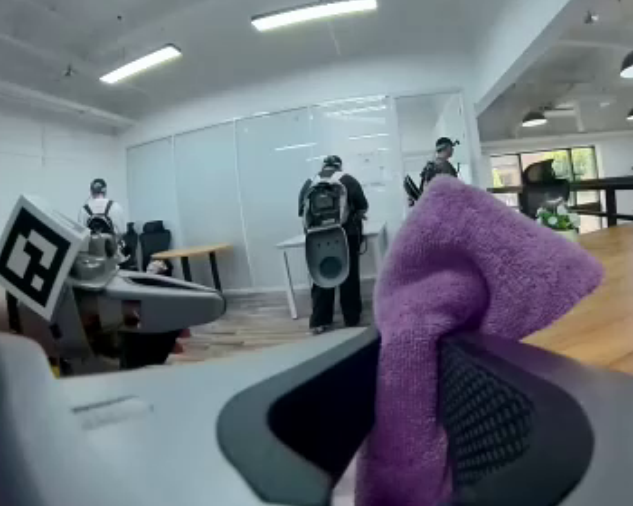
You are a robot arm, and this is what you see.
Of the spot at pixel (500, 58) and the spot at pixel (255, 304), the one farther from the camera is the spot at pixel (255, 304).
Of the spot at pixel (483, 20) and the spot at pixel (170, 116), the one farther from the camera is the spot at pixel (170, 116).
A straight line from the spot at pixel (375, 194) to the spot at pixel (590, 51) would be 494 centimeters long.
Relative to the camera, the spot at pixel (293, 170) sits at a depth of 357 centimeters.
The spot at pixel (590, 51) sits 229 centimeters from the camera.
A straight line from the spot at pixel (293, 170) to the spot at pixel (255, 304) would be 175 centimeters long.
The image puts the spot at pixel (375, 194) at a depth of 332 centimeters.
